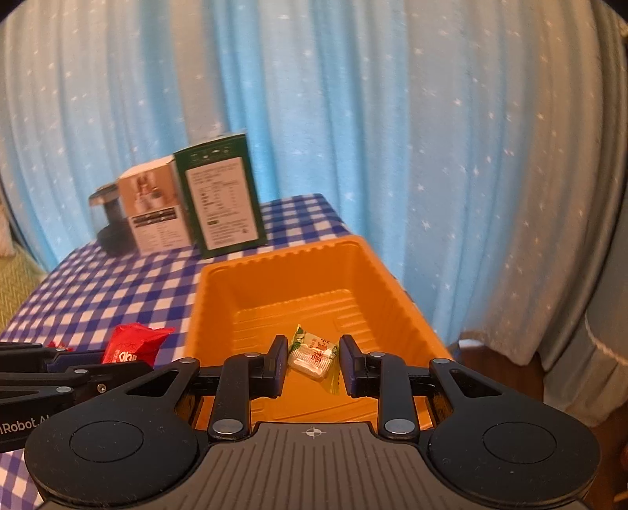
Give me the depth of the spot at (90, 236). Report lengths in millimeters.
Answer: 935 mm
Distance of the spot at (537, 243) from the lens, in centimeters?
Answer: 79.3 cm
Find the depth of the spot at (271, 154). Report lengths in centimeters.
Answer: 74.4 cm
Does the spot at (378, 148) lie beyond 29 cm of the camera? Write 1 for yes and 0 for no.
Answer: 1
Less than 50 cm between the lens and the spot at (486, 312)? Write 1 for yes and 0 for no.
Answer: 0
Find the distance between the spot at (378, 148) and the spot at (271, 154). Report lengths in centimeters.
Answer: 28.3 cm
